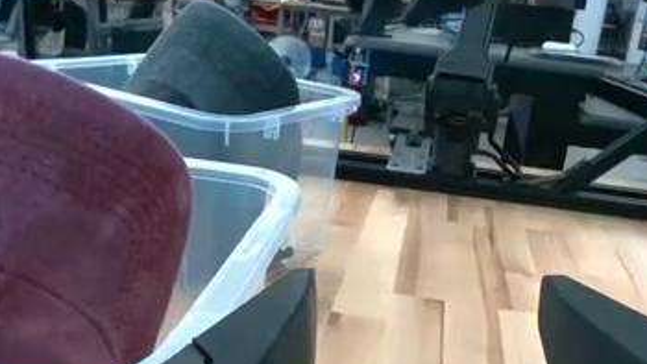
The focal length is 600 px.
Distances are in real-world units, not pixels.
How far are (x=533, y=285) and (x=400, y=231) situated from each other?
0.477ft

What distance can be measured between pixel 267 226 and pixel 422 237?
36.3cm

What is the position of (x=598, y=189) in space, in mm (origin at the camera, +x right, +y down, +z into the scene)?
(342, 9, 714)

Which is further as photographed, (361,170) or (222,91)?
(361,170)

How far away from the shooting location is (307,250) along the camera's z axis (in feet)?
1.781

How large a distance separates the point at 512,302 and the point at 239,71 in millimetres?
289

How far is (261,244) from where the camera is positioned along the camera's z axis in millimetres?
242

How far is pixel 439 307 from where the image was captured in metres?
0.473

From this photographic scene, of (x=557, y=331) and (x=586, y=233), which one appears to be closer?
(x=557, y=331)

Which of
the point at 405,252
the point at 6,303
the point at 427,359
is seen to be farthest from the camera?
the point at 405,252

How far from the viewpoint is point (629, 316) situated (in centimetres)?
8.3

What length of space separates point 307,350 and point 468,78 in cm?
65.5

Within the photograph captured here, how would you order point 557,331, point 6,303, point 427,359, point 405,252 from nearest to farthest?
1. point 557,331
2. point 6,303
3. point 427,359
4. point 405,252

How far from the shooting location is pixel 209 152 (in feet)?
1.304

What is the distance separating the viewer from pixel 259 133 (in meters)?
0.414

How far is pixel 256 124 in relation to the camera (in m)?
0.405

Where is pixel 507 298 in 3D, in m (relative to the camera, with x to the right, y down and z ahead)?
(0.156, 0.099, 0.491)

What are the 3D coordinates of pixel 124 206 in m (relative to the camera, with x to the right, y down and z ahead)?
(-0.081, 0.010, 0.256)

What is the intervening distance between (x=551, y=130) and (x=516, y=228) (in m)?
0.350

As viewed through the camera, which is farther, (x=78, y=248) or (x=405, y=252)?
(x=405, y=252)

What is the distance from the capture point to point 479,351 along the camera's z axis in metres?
0.419

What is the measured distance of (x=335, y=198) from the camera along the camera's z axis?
0.678 metres

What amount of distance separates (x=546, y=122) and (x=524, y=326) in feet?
1.796
